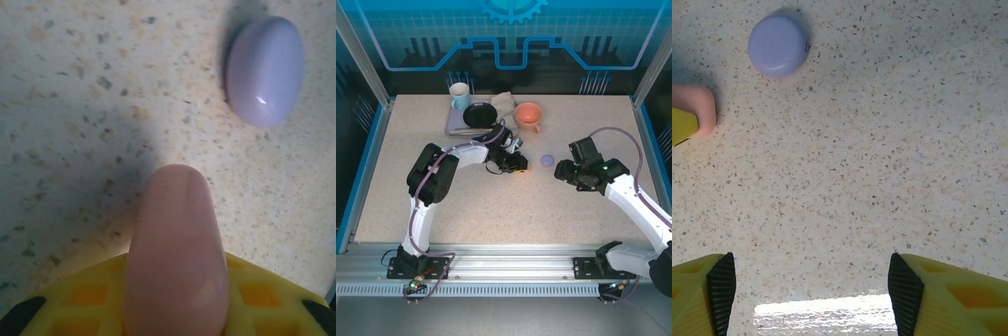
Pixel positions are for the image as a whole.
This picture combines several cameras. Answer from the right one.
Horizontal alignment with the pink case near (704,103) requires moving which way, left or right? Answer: Left
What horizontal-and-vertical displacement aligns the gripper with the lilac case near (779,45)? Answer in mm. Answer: 23 mm to the left; 50 mm up
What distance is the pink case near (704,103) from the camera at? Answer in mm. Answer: Around 248 mm
